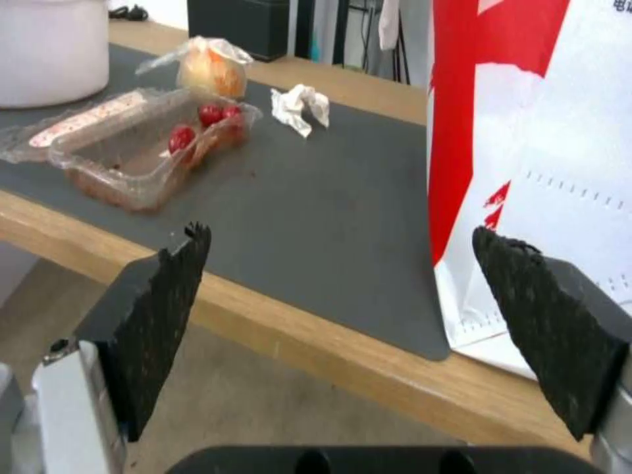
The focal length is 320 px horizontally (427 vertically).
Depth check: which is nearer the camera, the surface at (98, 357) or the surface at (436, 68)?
the surface at (98, 357)
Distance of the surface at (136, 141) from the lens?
34.6 centimeters
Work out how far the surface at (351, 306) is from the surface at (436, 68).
14.3 centimeters
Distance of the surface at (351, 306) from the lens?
24.0 centimeters
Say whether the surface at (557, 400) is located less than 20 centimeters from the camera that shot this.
yes
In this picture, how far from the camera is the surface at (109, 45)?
62.1 centimeters
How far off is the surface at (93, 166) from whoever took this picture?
25.7 centimeters
